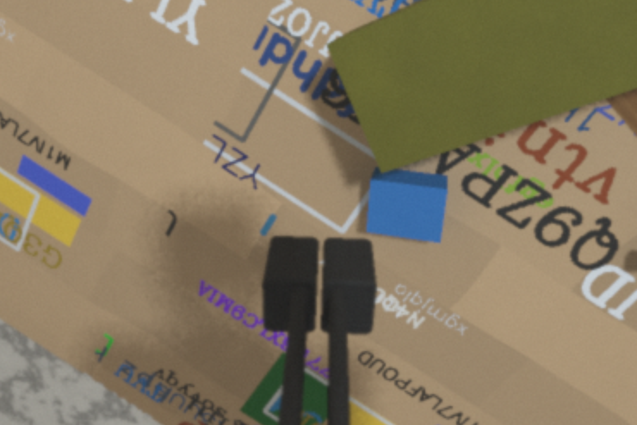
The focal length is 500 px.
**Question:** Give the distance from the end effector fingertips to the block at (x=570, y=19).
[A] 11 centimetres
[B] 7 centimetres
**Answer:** A

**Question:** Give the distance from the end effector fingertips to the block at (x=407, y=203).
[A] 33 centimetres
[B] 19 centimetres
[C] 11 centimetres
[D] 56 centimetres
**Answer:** C

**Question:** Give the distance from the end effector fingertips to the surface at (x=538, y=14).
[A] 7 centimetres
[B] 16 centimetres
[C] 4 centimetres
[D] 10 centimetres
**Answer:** D

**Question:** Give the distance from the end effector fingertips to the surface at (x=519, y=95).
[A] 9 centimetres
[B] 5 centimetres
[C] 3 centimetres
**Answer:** A

